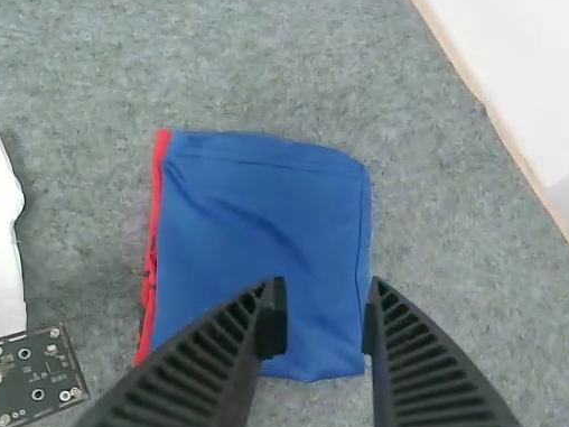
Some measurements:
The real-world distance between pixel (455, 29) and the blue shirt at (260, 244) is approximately 326 millimetres.
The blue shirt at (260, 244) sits 346 millimetres from the camera.
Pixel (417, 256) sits 415 millimetres from the camera.
